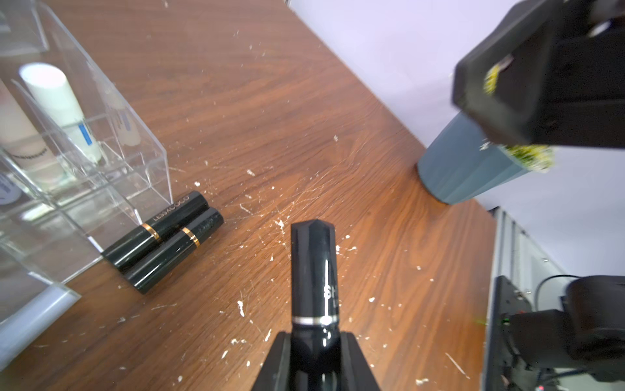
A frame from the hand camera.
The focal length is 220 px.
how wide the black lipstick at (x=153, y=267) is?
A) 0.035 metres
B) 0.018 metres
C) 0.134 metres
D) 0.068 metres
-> B)
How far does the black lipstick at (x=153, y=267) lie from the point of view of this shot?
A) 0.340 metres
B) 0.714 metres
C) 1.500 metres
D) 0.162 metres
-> D)
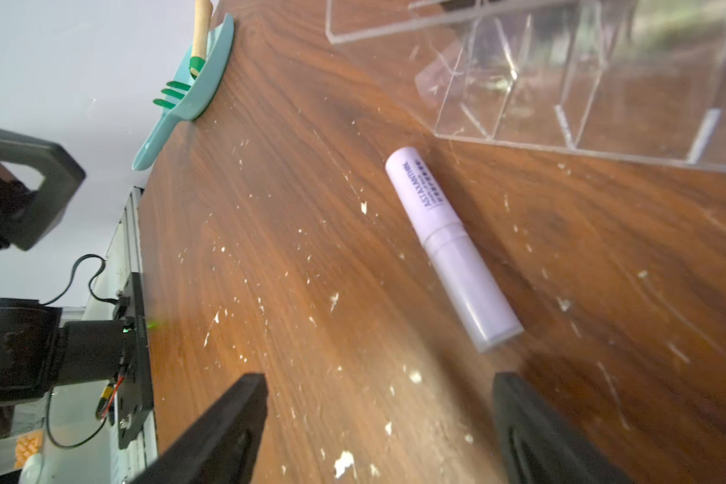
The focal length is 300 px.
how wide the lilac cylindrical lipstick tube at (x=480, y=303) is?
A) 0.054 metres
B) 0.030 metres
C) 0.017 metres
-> C)
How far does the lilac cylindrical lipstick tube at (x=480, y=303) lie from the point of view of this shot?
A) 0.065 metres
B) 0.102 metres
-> B)
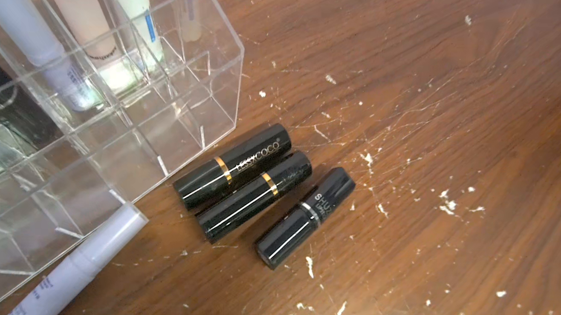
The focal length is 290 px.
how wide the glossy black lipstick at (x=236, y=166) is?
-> 0.022 metres
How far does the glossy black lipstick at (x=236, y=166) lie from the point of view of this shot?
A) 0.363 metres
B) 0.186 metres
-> B)
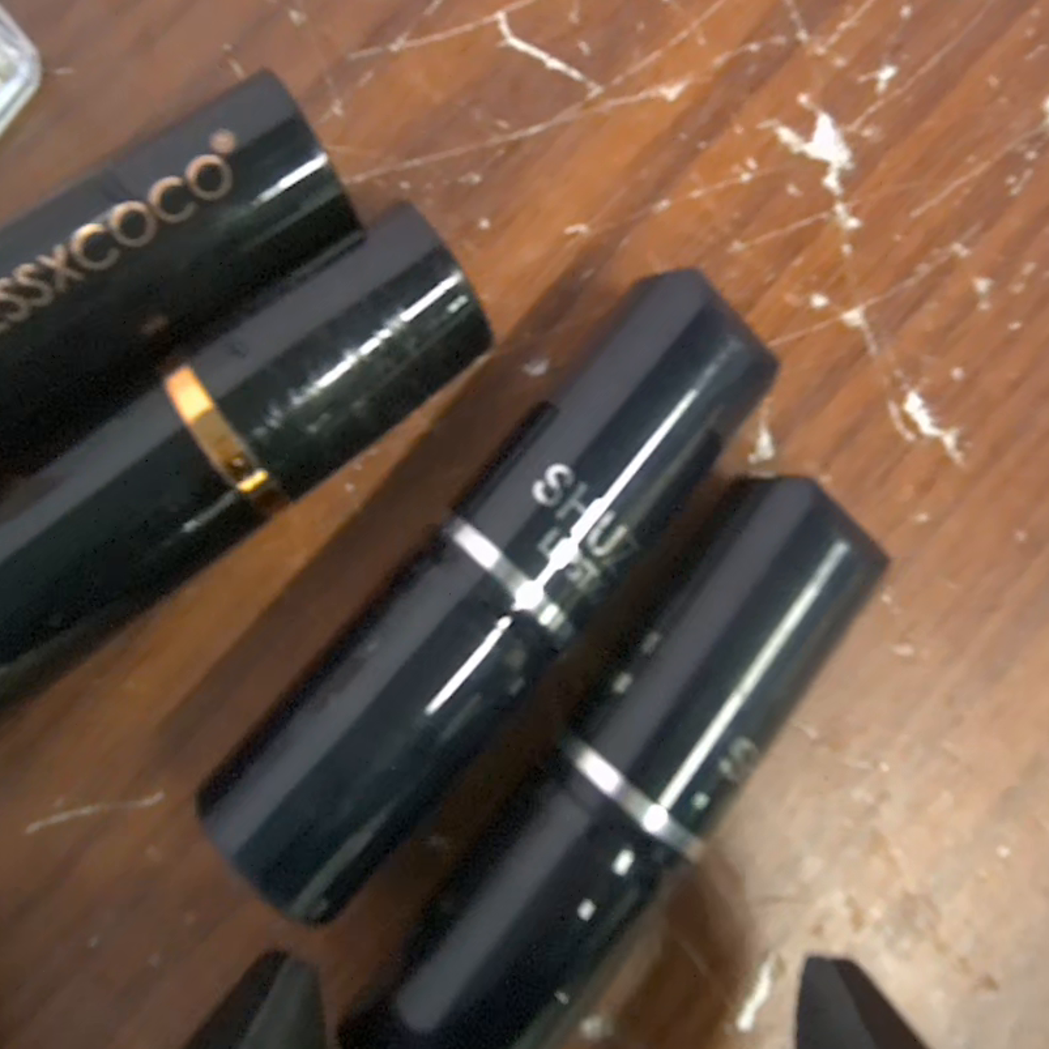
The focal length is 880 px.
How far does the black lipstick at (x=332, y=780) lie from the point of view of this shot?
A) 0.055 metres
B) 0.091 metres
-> B)
